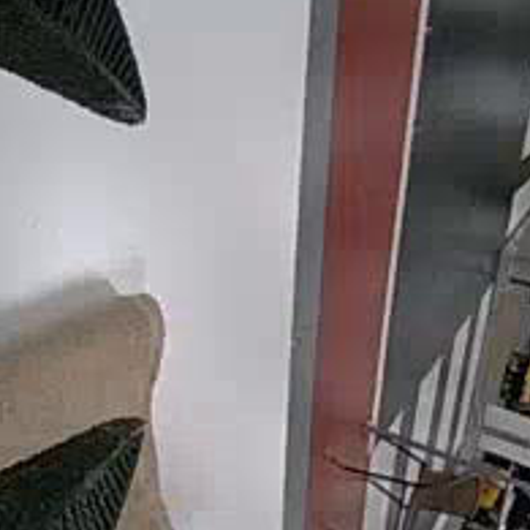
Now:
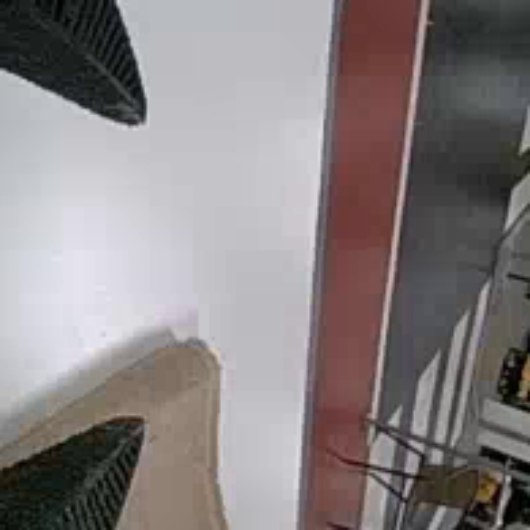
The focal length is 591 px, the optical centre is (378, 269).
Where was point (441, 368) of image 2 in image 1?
[443, 373]
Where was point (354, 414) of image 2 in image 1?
[354, 420]
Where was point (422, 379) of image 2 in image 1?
[424, 384]
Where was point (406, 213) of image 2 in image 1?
[406, 218]
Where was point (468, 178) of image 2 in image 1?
[470, 182]
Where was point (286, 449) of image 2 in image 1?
[265, 466]
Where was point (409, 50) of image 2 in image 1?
[407, 54]
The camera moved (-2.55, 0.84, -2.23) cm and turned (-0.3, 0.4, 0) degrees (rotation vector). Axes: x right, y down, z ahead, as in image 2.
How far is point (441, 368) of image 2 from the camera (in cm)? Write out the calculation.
In image 1: (443, 373)
Lens distortion: small
With the camera's turn undone = (443, 373) rotated by (0.3, -0.4, 0) degrees = (439, 370)
Parallax in x = 439 - 441 = -2 px, too small to triangulate
Depth by eye ≈ 559.6 cm
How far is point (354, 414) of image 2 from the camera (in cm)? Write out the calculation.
In image 1: (354, 420)
Lens distortion: small
With the camera's turn undone = (354, 420) rotated by (0.3, -0.4, 0) degrees = (350, 417)
Parallax in x = 350 - 354 = -4 px, too small to triangulate
Depth by eye ≈ 358.0 cm
